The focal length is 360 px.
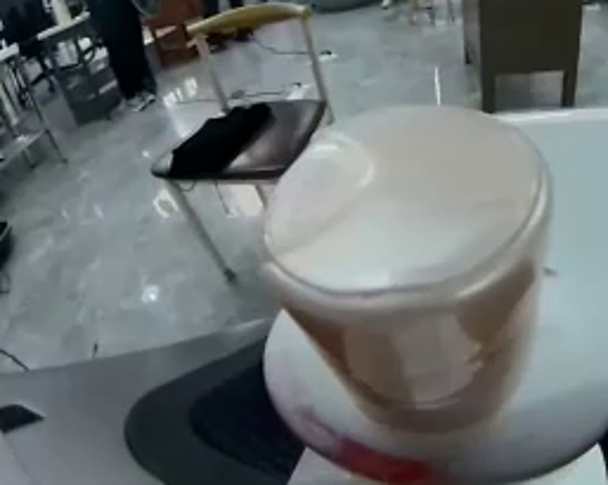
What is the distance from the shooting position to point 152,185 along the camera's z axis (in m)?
1.833

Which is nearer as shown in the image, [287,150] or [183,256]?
[287,150]

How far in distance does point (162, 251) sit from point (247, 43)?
9.517ft

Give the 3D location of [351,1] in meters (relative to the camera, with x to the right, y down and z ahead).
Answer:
(0.373, -2.908, 3.804)

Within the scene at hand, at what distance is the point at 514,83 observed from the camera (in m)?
1.548

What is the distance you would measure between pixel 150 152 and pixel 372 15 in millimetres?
2825

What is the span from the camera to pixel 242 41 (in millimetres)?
3657

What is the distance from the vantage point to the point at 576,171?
32.7cm

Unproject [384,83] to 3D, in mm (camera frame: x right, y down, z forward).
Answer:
(437, -946, 2001)

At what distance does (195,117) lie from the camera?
2335mm

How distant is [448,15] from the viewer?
2894mm

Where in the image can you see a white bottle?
(429, 318)

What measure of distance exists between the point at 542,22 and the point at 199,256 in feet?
5.284

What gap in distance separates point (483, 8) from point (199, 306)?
1.487 metres

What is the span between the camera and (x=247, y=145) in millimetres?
898

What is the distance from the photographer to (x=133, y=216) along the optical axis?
5.526 feet

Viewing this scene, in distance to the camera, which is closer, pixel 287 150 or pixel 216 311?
pixel 287 150
